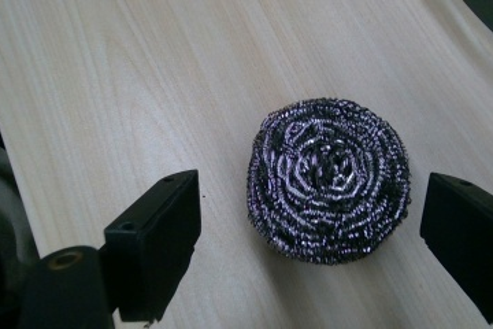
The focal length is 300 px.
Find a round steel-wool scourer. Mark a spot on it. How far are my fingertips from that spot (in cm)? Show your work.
Where the fingertips would meet: at (305, 181), depth: about 11.2 cm
Round steel-wool scourer: at (329, 169), depth: about 9.5 cm
Ahead = object depth - fingertip depth = 9.5 - 11.2 = -1.7 cm
Right of the fingertips: about 0.6 cm
Down from the fingertips: about -0.5 cm
Straight-line distance = sqrt(ahead^2 + right^2 + down^2) = sqrt((-1.7)^2 + 0.6^2 + (-0.5)^2) = 1.9 cm
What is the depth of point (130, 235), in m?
0.061
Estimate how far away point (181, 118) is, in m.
0.144
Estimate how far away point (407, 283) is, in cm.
12.4
